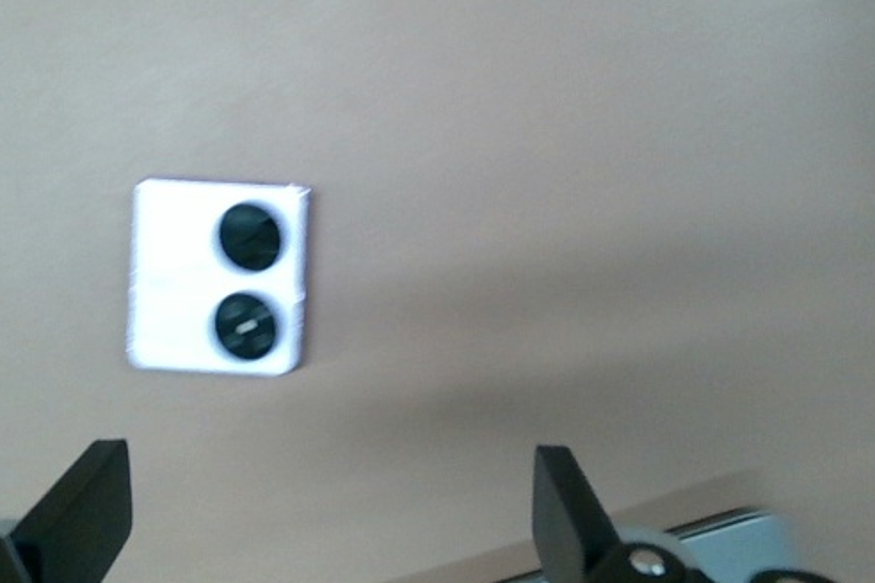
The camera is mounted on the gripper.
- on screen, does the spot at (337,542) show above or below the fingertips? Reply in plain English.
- In the 2D image, the spot at (337,542) is below the fingertips.
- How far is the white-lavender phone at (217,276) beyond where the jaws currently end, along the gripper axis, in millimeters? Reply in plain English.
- Still 150 mm.
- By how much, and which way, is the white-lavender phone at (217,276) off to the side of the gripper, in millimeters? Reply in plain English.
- Around 62 mm left.
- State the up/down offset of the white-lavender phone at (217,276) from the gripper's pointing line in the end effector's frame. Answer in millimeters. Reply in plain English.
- I'd say 14 mm up.
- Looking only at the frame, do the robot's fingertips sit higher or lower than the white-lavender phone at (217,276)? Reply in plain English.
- In the frame, the robot's fingertips appear lower than the white-lavender phone at (217,276).
